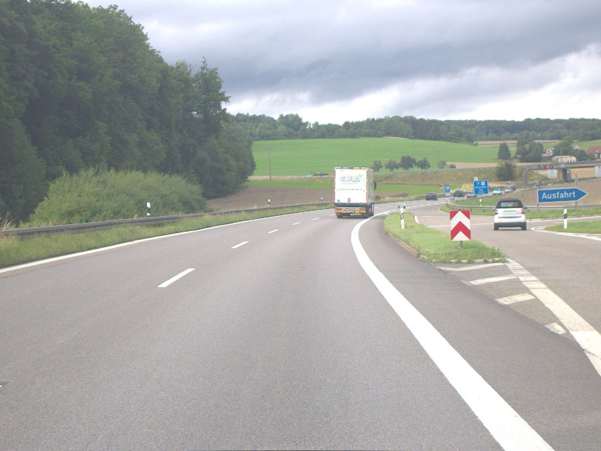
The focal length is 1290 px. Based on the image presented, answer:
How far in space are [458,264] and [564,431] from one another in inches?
852

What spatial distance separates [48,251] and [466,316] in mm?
16900

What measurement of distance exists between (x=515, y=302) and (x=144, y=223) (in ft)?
99.6

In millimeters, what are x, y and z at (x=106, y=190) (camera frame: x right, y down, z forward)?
(-8571, -1537, 56847)

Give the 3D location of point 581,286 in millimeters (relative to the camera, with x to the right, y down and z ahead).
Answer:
(4855, 1040, 22301)

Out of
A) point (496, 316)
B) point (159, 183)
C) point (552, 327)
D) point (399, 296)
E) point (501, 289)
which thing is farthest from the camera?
point (159, 183)

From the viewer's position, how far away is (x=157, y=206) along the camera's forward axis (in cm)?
5460

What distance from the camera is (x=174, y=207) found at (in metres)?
62.3

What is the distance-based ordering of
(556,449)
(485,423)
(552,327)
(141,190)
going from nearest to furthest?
(556,449) → (485,423) → (552,327) → (141,190)

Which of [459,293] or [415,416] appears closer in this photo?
[415,416]

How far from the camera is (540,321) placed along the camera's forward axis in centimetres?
1621

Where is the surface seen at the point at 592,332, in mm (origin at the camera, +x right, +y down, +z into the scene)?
(3374, 1218, 14875)

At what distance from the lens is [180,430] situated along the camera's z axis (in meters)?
8.64

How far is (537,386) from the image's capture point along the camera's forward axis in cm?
1060

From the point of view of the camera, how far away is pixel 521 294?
20715mm

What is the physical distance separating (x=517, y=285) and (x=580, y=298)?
11.2 ft

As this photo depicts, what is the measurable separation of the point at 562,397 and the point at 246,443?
10.0 feet

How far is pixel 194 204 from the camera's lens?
234 ft

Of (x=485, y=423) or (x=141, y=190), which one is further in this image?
(x=141, y=190)

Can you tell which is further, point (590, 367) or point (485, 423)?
point (590, 367)

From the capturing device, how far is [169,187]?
66821mm

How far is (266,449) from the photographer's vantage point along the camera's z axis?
7.91 m

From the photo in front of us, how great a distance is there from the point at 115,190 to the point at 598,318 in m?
42.5
